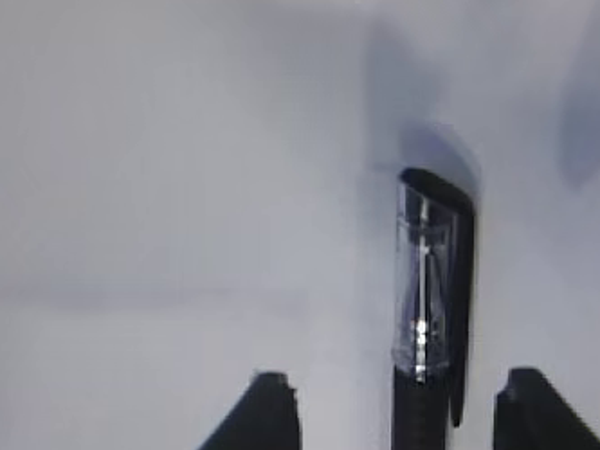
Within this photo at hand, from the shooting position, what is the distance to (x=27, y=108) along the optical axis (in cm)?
15.8

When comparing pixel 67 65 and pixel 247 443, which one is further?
pixel 67 65

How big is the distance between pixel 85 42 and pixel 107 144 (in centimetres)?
1.8

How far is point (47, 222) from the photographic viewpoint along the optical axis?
6.57 inches

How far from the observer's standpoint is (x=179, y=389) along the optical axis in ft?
0.582

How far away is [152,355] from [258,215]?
3.8 cm

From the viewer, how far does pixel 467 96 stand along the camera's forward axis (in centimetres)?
14.1

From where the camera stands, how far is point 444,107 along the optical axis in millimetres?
142

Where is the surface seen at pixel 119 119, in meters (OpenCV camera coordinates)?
(-0.030, -0.018, 0.155)

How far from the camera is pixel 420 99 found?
14.3 cm

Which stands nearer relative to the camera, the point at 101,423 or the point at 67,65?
the point at 67,65

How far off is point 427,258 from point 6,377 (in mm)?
91

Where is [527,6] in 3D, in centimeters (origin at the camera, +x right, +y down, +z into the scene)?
(3.5, -3.4, 13.3)

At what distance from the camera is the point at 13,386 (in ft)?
0.607

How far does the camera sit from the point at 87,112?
0.156m

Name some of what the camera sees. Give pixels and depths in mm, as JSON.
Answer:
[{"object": "pen", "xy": [427, 335], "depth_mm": 152}]
